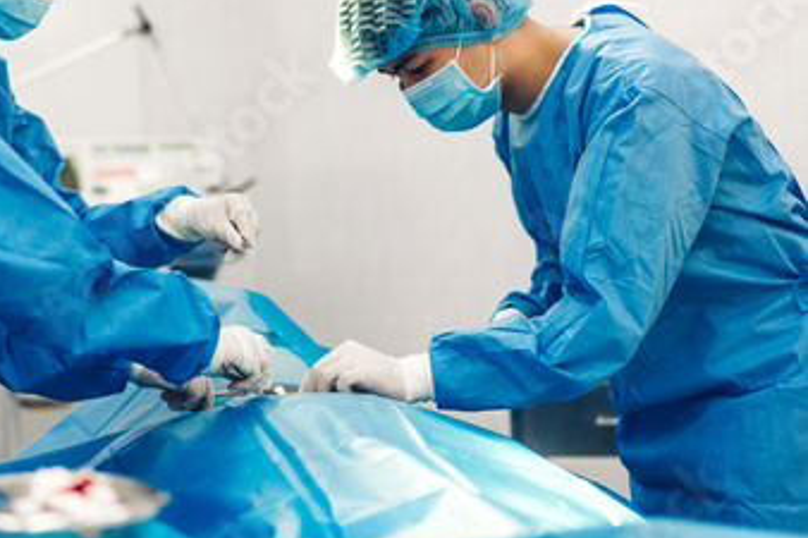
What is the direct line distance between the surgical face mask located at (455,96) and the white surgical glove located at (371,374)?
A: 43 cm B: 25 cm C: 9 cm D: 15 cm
A
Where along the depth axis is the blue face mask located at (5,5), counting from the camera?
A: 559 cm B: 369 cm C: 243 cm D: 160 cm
C
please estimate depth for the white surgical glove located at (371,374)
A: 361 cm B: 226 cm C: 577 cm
B
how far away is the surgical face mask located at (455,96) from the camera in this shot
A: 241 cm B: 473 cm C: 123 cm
A
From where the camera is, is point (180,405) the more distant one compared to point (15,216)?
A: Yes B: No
A
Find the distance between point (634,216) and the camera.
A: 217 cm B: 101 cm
A
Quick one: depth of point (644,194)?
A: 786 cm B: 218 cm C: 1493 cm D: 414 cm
B
